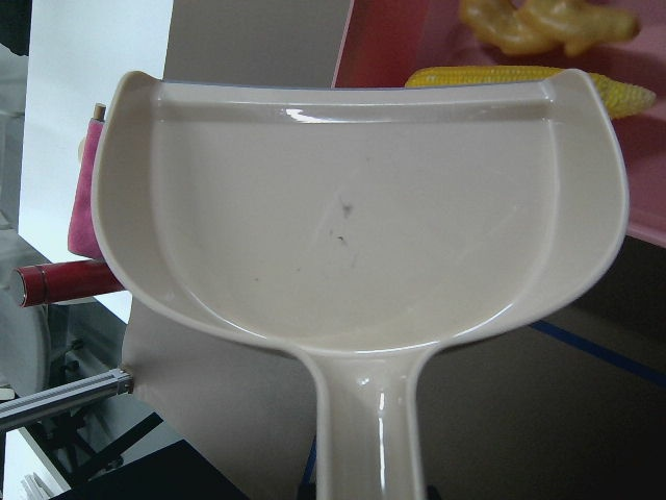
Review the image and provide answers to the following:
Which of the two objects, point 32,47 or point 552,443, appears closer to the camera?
point 552,443

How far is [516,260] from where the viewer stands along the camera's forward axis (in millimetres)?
221

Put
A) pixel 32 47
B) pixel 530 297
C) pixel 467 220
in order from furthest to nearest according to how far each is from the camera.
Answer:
pixel 32 47 > pixel 467 220 > pixel 530 297

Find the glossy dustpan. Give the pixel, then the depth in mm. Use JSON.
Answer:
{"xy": [354, 230], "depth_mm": 231}

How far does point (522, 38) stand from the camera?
369mm

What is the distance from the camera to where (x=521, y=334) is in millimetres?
423

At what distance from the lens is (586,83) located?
0.23 m

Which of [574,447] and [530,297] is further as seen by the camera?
[574,447]

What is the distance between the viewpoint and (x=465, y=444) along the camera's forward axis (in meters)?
0.46

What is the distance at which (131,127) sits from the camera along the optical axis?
238 millimetres

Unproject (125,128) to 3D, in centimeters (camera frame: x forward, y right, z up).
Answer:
(23.5, -10.1, 6.0)

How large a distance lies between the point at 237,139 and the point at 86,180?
2.017 ft

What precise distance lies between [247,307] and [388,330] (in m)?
0.06

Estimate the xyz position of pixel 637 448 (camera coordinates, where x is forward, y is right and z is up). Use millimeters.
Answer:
(377, 238, -153)

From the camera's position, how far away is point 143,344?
0.78 meters

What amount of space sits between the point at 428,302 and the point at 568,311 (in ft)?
0.78

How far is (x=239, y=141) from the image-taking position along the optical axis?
0.25m

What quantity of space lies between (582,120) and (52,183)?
1.19 meters
